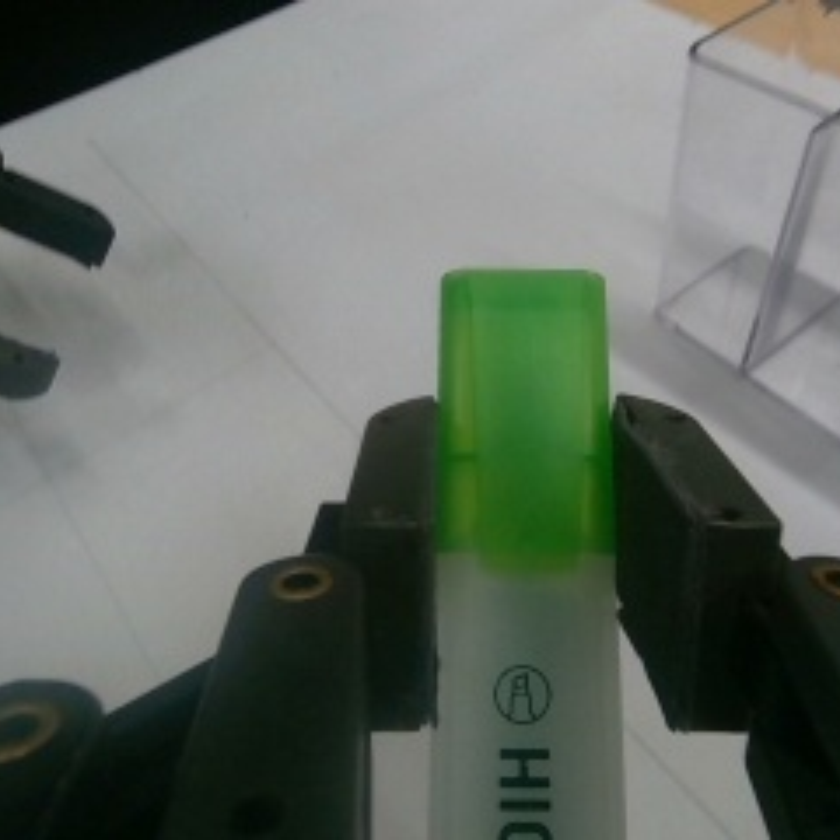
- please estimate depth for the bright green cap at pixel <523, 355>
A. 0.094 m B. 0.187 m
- A. 0.094 m
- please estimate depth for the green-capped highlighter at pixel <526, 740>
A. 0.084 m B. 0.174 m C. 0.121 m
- A. 0.084 m
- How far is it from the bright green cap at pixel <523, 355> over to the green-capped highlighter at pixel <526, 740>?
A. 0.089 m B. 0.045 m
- B. 0.045 m
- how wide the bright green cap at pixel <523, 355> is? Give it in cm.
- 2.0 cm.
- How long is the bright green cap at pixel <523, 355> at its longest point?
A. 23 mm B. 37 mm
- B. 37 mm
